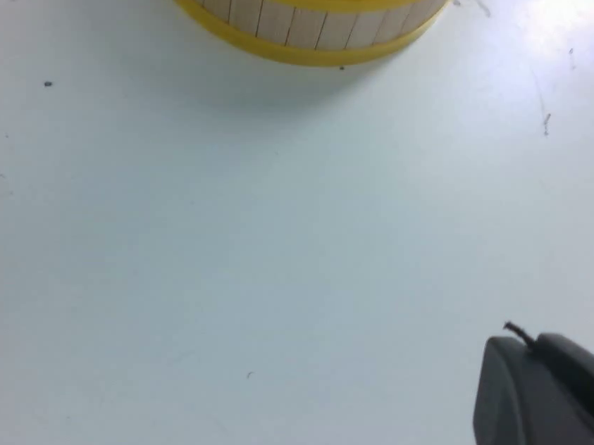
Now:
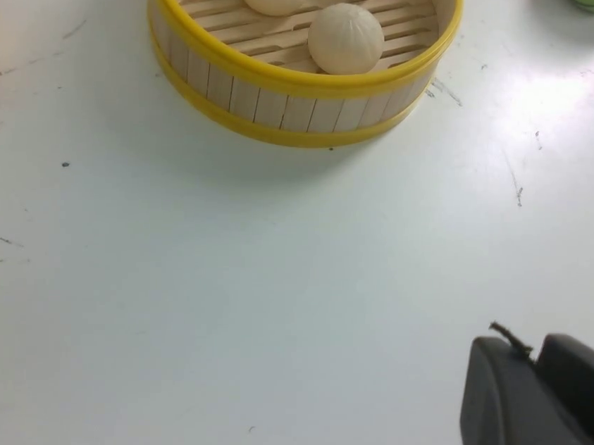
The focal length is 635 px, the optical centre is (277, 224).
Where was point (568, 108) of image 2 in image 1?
out of view
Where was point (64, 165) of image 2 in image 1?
[47, 83]
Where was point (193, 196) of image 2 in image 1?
[189, 121]
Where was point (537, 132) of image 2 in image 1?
[572, 49]
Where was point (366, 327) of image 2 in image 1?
[373, 267]
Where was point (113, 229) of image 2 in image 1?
[102, 158]
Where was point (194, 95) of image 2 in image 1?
[190, 3]
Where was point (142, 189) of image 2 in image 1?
[133, 112]
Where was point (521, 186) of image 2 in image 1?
[549, 112]
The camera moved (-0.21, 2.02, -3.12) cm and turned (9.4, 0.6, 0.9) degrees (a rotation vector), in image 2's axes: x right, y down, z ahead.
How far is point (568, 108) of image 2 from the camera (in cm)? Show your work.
In image 1: out of view, so can't triangulate
Estimated depth ~ 50.2 cm
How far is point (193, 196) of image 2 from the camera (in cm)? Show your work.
In image 1: (189, 121)
Lens distortion: small
Without the rotation = (189, 121) rotated by (-9.4, -0.6, -0.9) degrees = (183, 227)
Disparity in y = 227 - 196 = 31 px
Pixels from centre = 227 - 224 = 3 px
Depth = (focal length * move down - pixels from centre * move ahead) / disparity = (635 * 2.02 - 3 * (-3.12)) / 31 = (1282.7 - (-9.36)) / 31 = 1292.06 / 31 = 41.7 cm
